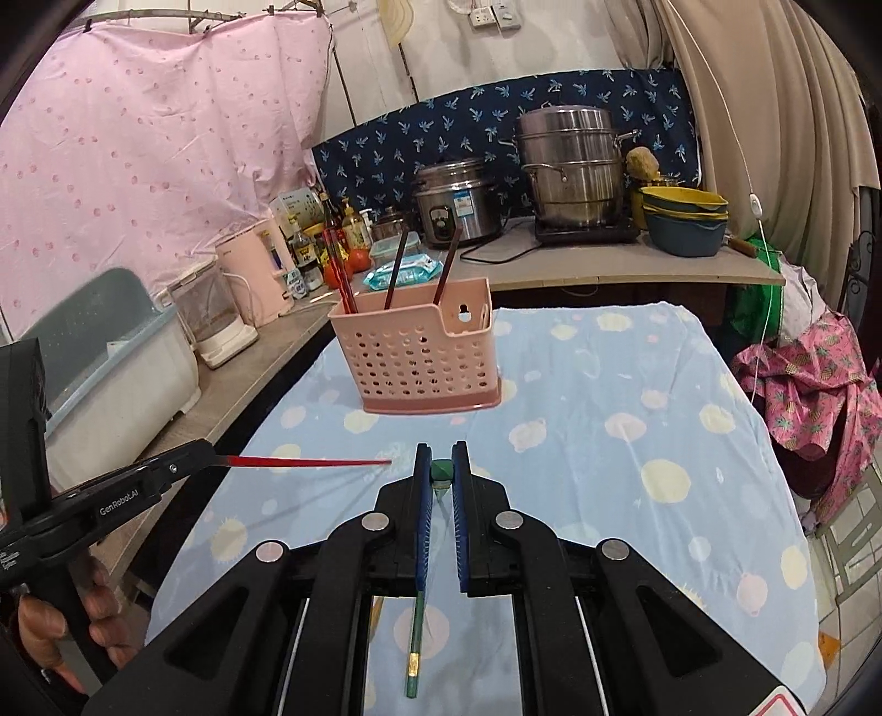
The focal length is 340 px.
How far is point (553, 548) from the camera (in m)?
0.063
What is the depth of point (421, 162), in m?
1.102
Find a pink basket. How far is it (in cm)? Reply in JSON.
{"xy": [418, 356], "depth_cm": 39.1}
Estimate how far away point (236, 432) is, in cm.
48.7
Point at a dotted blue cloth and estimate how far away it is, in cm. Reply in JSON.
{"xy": [623, 428], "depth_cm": 33.5}
